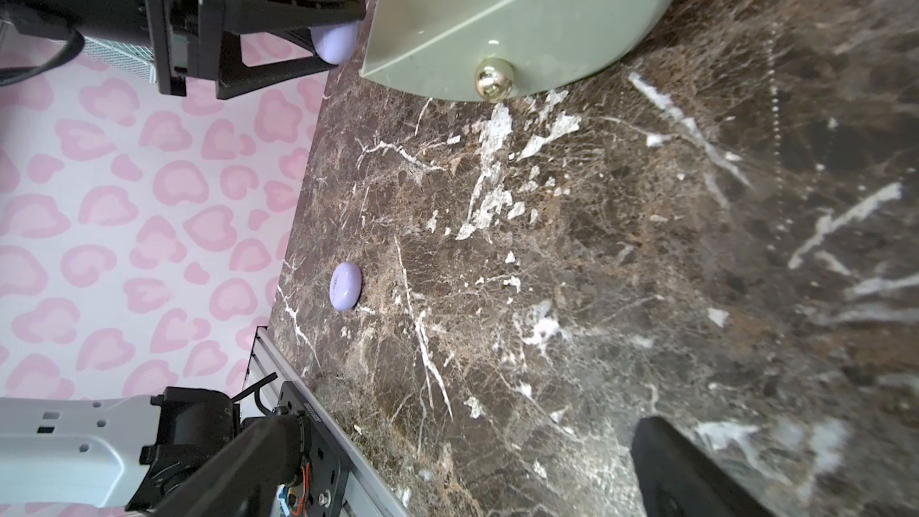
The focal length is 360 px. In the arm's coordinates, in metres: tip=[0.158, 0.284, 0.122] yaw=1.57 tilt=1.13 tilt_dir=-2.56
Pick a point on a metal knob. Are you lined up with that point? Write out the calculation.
Metal knob: pixel (495, 72)
Going straight down, the gripper lands at: (649, 424)
Error right in the picture ≈ -0.022 m
Error up in the picture ≈ 0.163 m
Picture right, in the arm's axes = (cos(yaw), sin(yaw)) = (cos(1.57), sin(1.57)) = (0.001, 1.000)
Picture up, in the arm's axes = (-sin(yaw), cos(yaw)) = (-1.000, 0.001)
Move = error right × picture right + error up × picture up = -0.022 × (0.001, 1.000) + 0.163 × (-1.000, 0.001) = (-0.163, -0.022) m
Goal = tip + move = (0.158, 0.284) + (-0.163, -0.022) = (-0.005, 0.262) m
Distance to move = √((-0.163)² + (-0.022)²) = 0.164 m
Lined up (within 0.02 m)? 0.164 ≥ 0.02, so no
